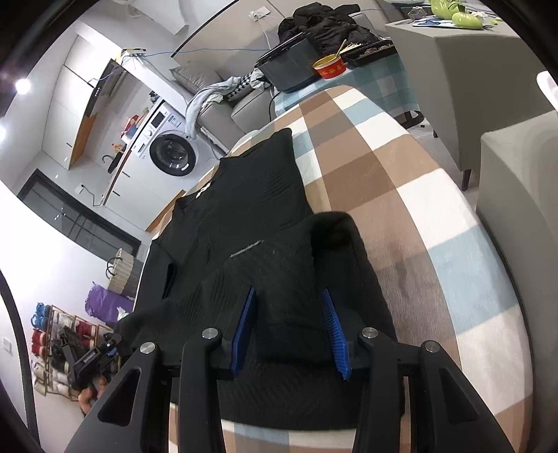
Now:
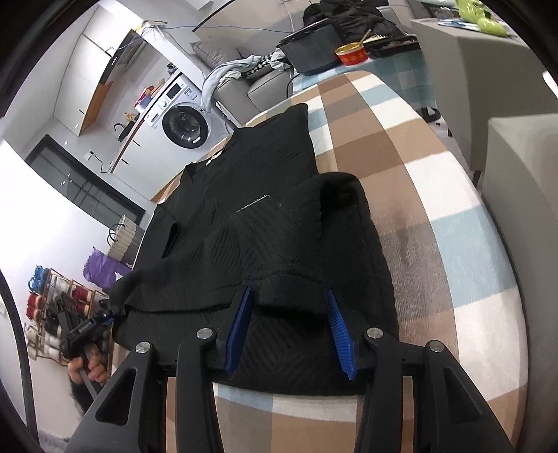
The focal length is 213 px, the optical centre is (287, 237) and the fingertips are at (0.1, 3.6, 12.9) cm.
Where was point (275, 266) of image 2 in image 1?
[273, 317]
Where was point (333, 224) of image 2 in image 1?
[327, 265]
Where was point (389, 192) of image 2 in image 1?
[382, 221]
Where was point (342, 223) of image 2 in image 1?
[337, 264]
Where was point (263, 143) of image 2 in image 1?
[251, 174]
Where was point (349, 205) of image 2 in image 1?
[343, 246]
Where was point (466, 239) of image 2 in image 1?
[465, 264]
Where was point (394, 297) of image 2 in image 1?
[396, 333]
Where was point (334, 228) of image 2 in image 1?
[330, 268]
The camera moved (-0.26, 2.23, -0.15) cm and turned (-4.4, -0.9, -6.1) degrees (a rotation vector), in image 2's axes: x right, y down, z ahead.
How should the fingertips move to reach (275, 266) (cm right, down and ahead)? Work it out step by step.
In image 1: (273, 317)
Lens distortion: too large to triangulate
Estimated depth ≈ 12.8 cm
Right of the camera = (x − centre x) × depth ÷ focal length = (275 − 287) × 12.8 ÷ 213 = -0.7 cm
Down from the camera = (y − centre y) × depth ÷ focal length = (266 − 237) × 12.8 ÷ 213 = 1.7 cm
Offset = (right, down, depth) − fingertips = (-0.7, 1.7, 12.8) − (0.1, 3.6, 12.9) = (-0.8, -1.9, -0.1) cm
Between the fingers? no
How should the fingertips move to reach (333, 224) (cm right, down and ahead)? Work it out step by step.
In image 1: (327, 265)
Lens distortion: small
With the camera's turn undone = (327, 265) rotated by (4.4, 0.9, 6.1) degrees = (328, 253)
Parallax in y = 253 − 224 = 29 px
Pixels from centre = 253 − 237 = 16 px
Depth = (focal length × move down − pixels from centre × move ahead) ÷ parallax = (213 × 2.23 − 16 × (-0.15)) ÷ 29 = (474.99 − (-2.4)) ÷ 29 = 477.39 ÷ 29 = 16.5 cm
Right of the camera = (x − centre x) × depth ÷ focal length = (333 − 287) × 16.5 ÷ 213 = 3.6 cm
Down from the camera = (y − centre y) × depth ÷ focal length = (224 − 237) × 16.5 ÷ 213 = -1.0 cm
Offset = (right, down, depth) − fingertips = (3.6, -1.0, 16.5) − (0.1, 3.6, 12.9) = (3.5, -4.6, 3.6) cm
Between the fingers? no
